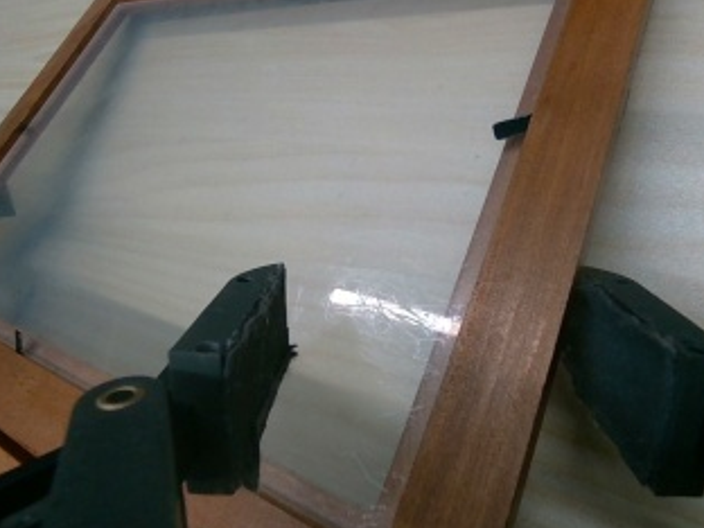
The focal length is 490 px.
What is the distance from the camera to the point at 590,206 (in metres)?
0.090

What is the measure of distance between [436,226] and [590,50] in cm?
6.0

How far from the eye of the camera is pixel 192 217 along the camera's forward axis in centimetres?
19.9

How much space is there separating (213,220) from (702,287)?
0.160 metres

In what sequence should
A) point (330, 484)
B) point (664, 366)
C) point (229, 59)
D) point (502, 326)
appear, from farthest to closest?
point (229, 59), point (330, 484), point (502, 326), point (664, 366)

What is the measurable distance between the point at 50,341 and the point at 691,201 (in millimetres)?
244

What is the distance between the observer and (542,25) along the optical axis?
0.144m

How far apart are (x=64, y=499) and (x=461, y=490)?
0.057 metres

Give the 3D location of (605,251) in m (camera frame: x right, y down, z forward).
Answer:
(0.063, -0.003, 0.118)

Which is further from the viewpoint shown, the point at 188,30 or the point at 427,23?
the point at 188,30

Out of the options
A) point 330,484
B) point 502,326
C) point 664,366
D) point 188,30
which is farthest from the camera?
point 188,30

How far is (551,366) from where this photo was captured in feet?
0.263

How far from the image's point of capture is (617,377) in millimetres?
72

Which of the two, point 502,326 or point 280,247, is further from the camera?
point 280,247

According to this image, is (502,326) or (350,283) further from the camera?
(350,283)

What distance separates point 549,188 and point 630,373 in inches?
1.62

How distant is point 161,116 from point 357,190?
0.393ft

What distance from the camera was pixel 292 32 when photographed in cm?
20.1

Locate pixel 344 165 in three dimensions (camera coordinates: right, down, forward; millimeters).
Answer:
(-2, -33, 168)

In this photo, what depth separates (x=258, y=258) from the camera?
17.5 cm

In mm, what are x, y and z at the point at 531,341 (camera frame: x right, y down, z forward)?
(32, 14, 85)

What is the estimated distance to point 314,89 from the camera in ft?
0.607

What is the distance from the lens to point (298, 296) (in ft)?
0.529
